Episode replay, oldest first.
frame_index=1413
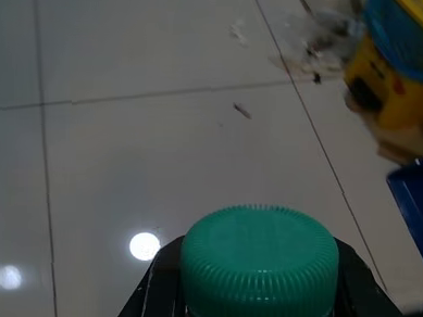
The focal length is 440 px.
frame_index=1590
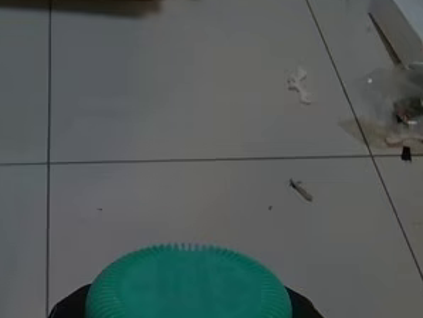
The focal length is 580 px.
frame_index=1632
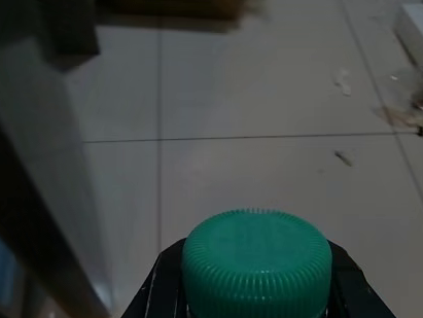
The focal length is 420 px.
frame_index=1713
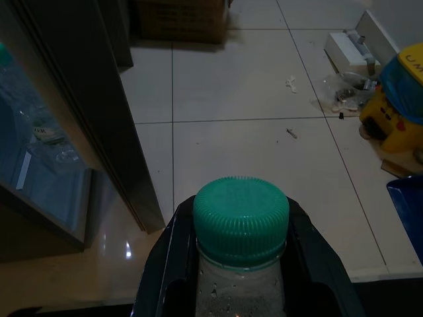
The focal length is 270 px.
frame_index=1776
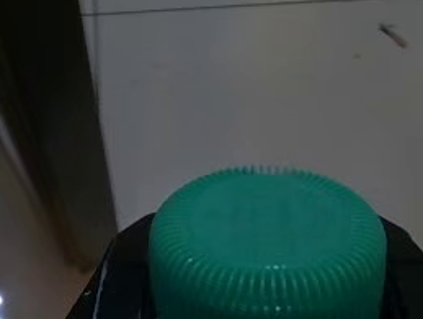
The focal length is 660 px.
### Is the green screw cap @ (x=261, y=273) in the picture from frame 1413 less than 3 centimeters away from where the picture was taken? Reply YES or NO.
NO

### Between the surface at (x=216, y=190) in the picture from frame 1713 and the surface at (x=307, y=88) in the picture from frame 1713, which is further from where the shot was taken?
the surface at (x=307, y=88) in the picture from frame 1713

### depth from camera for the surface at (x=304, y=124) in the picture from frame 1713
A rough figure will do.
87 centimeters

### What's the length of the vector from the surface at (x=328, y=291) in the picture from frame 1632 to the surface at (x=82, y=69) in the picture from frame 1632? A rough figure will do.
96 centimeters

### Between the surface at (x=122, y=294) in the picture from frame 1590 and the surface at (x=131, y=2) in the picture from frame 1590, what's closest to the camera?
the surface at (x=122, y=294) in the picture from frame 1590

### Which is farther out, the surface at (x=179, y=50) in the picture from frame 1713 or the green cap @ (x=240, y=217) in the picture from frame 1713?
the surface at (x=179, y=50) in the picture from frame 1713

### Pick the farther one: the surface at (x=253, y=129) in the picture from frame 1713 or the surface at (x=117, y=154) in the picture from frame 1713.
the surface at (x=253, y=129) in the picture from frame 1713

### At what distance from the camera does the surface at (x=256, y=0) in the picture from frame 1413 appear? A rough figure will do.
105 centimeters

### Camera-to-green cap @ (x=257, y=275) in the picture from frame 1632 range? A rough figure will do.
6 centimeters

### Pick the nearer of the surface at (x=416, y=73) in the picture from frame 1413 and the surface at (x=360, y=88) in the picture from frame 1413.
the surface at (x=416, y=73) in the picture from frame 1413

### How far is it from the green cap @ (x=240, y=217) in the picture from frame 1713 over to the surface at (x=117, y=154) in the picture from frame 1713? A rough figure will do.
26 centimeters

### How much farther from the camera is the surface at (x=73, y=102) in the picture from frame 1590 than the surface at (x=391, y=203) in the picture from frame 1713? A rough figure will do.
16 centimeters

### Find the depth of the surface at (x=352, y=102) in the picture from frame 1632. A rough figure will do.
93 centimeters

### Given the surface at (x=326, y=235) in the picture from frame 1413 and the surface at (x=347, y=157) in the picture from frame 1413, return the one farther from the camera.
the surface at (x=347, y=157) in the picture from frame 1413

